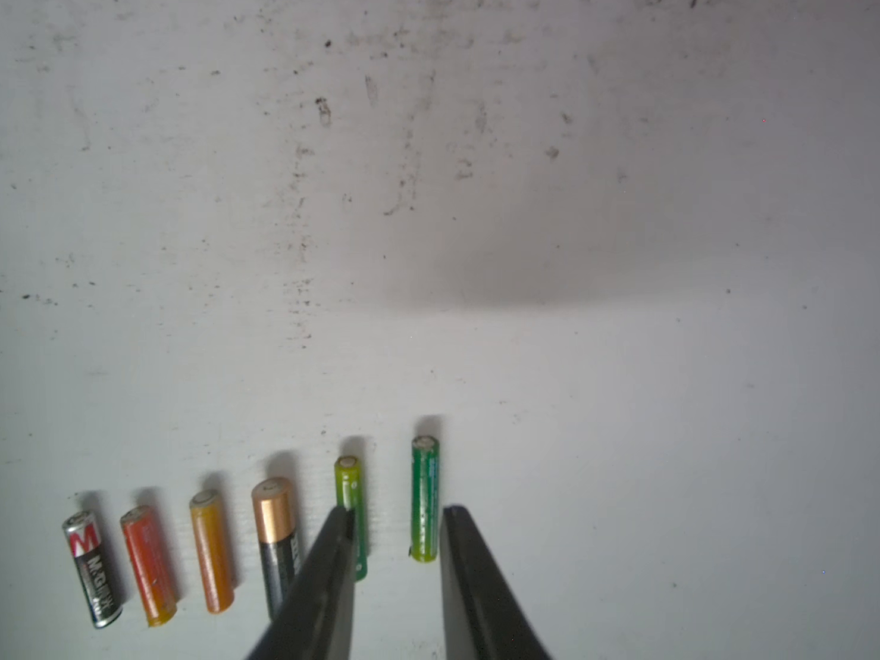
TCP lateral offset to the green battery at (425,445):
13 mm right
fingertip-to-orange battery at (140,522) distance:
114 mm
the green battery at (425,445) along-axis offset from the jaw tips:
46 mm
